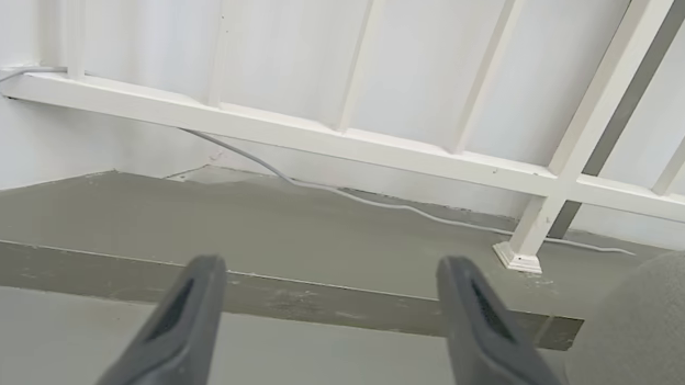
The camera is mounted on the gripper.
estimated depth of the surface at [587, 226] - 1191 mm
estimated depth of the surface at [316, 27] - 981 mm
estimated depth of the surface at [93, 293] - 721 mm
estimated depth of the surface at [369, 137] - 835 mm
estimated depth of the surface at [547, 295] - 912 mm
